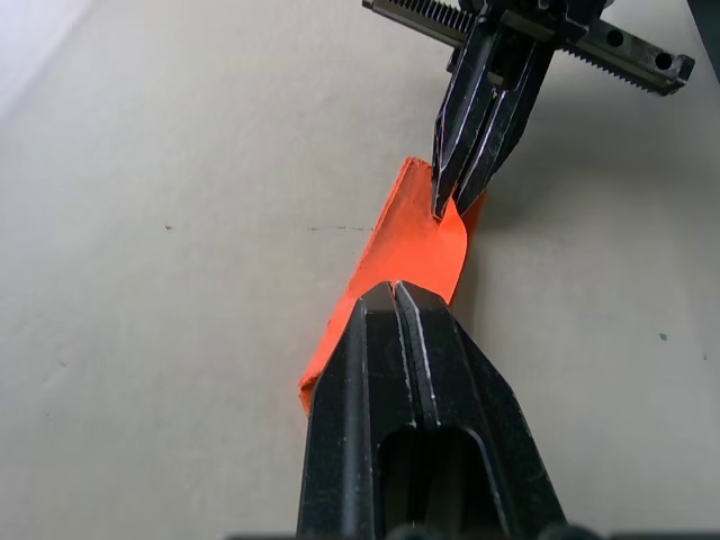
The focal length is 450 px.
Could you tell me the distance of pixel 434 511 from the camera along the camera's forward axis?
0.201 feet

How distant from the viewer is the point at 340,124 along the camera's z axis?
19.5 centimetres

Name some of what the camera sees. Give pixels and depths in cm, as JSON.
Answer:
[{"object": "paper", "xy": [395, 243], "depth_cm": 16.6}]

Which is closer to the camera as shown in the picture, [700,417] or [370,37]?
[700,417]

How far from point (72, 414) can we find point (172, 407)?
0.029 metres

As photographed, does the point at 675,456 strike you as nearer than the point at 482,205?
Yes

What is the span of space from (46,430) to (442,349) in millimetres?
124

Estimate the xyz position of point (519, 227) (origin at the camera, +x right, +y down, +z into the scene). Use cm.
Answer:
(6.3, -1.6, 17.6)

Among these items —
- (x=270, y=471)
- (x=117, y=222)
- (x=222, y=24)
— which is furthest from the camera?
(x=222, y=24)

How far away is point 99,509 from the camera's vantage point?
0.118 m

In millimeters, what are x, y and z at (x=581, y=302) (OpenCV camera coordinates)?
(81, 12, 162)

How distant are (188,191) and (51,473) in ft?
0.334

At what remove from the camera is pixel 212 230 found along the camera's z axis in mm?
164

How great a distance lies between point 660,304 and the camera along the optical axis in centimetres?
16.4

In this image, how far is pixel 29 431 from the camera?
12.6 cm

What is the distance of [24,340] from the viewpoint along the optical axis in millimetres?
138

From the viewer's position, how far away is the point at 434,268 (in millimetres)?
160

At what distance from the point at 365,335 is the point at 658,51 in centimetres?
15.7
